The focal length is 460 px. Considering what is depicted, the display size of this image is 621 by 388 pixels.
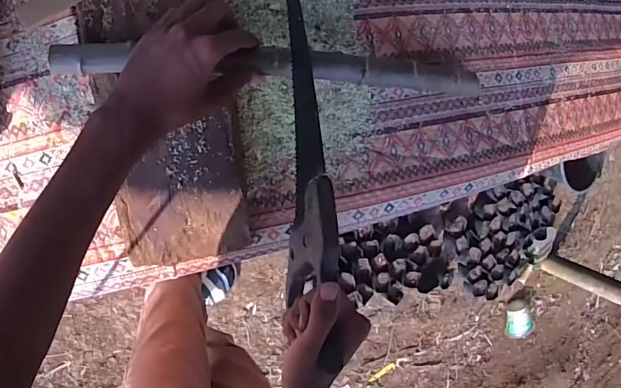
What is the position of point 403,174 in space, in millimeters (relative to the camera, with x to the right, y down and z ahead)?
(108, -22, 526)

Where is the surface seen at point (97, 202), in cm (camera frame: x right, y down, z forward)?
(-15.4, 0.6, 30.9)

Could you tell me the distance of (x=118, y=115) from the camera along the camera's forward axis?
329 mm

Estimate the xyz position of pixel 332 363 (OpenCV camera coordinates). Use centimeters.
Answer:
(2.3, 13.6, 35.9)

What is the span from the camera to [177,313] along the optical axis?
0.71m

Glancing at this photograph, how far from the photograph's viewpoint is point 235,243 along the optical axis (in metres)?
0.45

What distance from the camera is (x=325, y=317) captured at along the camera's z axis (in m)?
0.35

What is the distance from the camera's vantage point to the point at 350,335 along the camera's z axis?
14.36 inches

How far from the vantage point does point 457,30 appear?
1.730ft

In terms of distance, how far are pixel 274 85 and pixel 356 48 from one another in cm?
10.5

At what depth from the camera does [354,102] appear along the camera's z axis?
49.7cm

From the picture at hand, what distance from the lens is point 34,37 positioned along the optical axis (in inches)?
14.96

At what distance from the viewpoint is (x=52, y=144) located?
1.328 feet

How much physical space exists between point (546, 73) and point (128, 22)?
55.2 centimetres
